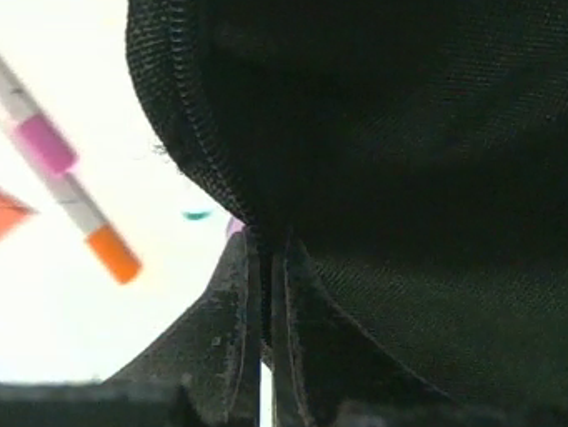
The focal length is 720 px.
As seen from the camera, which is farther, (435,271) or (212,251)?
(212,251)

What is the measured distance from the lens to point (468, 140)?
0.624 ft

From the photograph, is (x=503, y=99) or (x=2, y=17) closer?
(x=503, y=99)

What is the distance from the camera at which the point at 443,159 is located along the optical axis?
191 millimetres

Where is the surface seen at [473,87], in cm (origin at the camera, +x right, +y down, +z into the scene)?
(4.9, -3.3, 18.6)

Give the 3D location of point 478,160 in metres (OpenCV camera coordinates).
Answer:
(0.052, -0.014, 0.191)

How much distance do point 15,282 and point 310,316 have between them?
14.83 inches

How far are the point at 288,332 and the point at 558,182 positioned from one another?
0.124 metres

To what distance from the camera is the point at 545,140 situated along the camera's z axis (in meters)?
0.190

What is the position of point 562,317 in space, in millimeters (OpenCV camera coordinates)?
(77, 29, 202)

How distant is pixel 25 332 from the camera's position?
46.6cm

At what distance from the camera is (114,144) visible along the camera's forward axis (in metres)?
0.320

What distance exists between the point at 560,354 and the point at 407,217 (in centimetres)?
6.3

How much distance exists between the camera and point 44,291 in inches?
16.72

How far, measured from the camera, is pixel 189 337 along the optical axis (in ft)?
0.299

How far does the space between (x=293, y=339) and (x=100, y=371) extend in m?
0.374

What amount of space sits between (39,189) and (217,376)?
1.037 feet

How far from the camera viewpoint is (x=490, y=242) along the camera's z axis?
0.195 metres

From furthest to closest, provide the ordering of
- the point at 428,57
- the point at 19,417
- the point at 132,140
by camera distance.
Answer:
the point at 132,140, the point at 428,57, the point at 19,417

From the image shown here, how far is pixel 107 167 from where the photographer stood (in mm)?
331

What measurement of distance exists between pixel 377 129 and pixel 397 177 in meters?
0.014

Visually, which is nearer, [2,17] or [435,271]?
[435,271]

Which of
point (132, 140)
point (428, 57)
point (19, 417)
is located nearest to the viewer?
point (19, 417)
